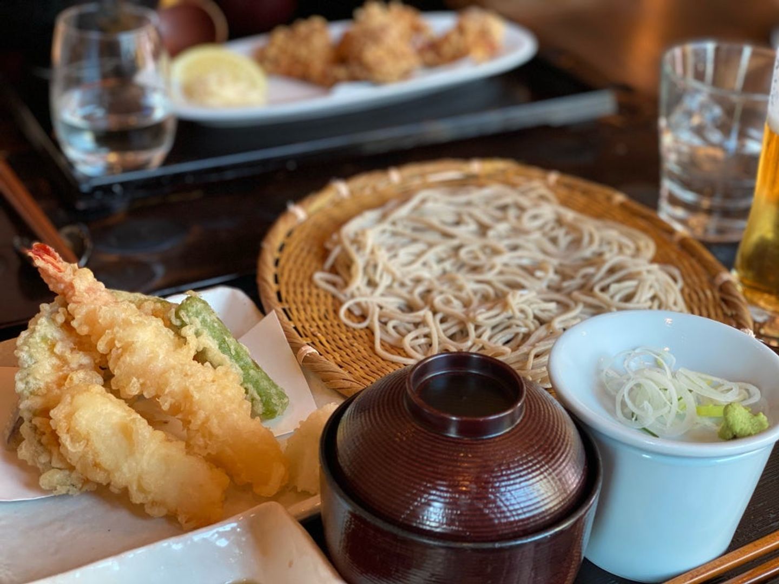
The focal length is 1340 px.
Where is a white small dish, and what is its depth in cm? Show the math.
Pixel: (357, 93)
Endpoints: (176, 114), (534, 49)
Apparent span = √((534 − 176)² + (114 − 49)²) = 364 px
Actual span ≈ 22.9 cm
Depth = focal length × actual span ÷ apparent span = 1340 × 22.9 ÷ 364 = 84.3 cm
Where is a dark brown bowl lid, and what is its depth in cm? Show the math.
Pixel: (462, 451)
Endpoints: (338, 432), (586, 470)
Apparent span = √((586 − 338)² + (470 − 432)²) = 251 px
Actual span ≈ 9.0 cm
Depth = focal length × actual span ÷ apparent span = 1340 × 9.0 ÷ 251 = 48.0 cm
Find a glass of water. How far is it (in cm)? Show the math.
Pixel: (711, 135)
Endpoints: (702, 240), (720, 42)
Apparent span = √((720 − 702)² + (240 − 42)²) = 199 px
Actual span ≈ 10.8 cm
Depth = focal length × actual span ÷ apparent span = 1340 × 10.8 ÷ 199 = 72.7 cm
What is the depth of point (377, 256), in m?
0.670
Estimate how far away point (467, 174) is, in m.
0.764
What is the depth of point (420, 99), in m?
0.868
